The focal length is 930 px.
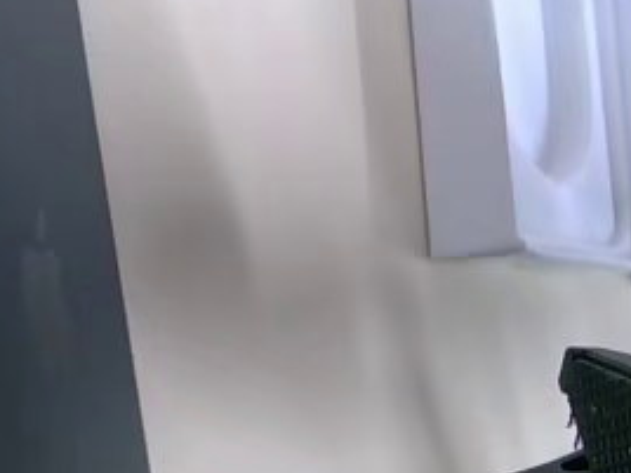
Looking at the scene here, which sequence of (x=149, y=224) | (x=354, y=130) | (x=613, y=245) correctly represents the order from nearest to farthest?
(x=149, y=224) → (x=354, y=130) → (x=613, y=245)

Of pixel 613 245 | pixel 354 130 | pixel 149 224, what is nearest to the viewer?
pixel 149 224

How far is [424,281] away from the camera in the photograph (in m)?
0.227

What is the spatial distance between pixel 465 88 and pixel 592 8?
0.361 feet

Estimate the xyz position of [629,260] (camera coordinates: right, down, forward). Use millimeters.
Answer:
(96, 8, 307)

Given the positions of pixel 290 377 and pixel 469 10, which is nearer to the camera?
pixel 290 377

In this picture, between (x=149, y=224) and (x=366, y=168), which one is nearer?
(x=149, y=224)

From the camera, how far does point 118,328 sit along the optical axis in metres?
0.132

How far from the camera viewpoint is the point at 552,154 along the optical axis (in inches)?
11.03

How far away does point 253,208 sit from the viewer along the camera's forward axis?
0.181 m

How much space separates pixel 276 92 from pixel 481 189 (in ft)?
0.196

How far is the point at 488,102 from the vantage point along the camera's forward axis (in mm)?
225

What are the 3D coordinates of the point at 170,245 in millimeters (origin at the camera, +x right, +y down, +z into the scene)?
(-26, 2, 163)

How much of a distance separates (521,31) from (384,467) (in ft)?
0.434

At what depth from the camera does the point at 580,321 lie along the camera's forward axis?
0.957 feet

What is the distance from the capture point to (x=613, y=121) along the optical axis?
1.040ft

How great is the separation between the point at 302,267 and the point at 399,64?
64 millimetres

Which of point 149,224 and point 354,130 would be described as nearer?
point 149,224

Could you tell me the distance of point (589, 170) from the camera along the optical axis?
296mm

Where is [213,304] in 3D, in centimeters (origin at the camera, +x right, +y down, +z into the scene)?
(-1.9, 1.2, 16.9)

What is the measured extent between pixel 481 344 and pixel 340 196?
0.213 feet

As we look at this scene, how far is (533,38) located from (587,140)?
0.036m

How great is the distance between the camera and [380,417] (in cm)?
20.6
